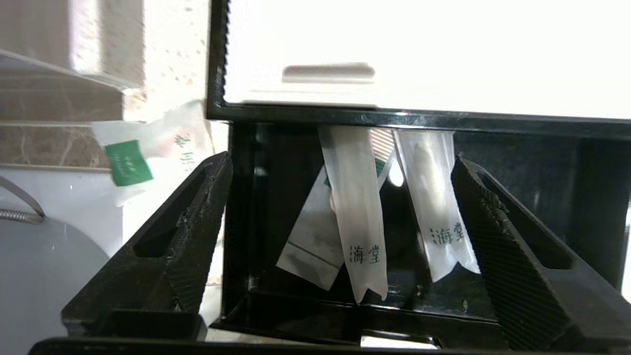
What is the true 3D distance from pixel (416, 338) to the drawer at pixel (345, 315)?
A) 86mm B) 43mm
B
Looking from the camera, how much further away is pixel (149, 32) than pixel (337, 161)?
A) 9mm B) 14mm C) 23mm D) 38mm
D
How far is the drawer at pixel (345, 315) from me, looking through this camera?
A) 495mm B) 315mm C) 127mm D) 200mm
D
